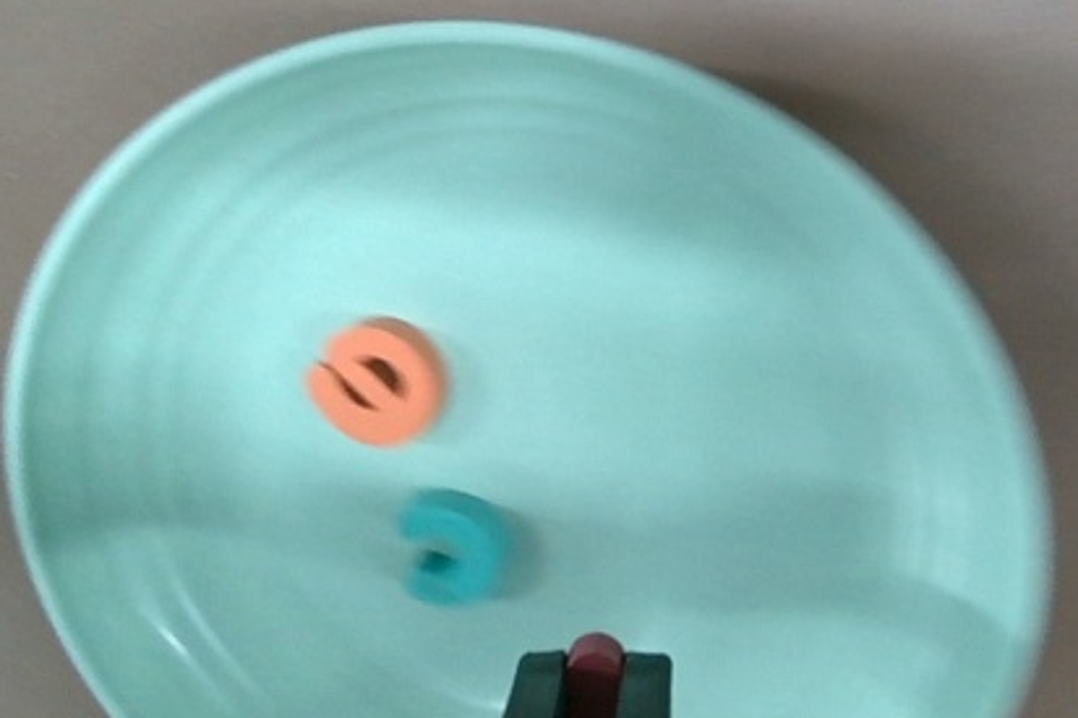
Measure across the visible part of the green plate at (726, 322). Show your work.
Actual span ≈ 18.9 cm
Opposite edges: (3, 416), (1032, 429)
Span in pixels = √((1032 − 3)² + (429 − 416)²) = 1029 px
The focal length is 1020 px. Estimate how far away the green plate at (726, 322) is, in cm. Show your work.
Depth = focal length × actual span / span in pixels = 1020 × 18.9 / 1029 = 18.7 cm
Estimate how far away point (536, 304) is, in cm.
19.3
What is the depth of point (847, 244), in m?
0.170
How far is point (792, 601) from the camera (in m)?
0.206
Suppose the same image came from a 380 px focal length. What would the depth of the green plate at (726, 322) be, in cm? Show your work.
Depth = focal length × actual span / span in pixels = 380 × 18.9 / 1029 = 7.0 cm
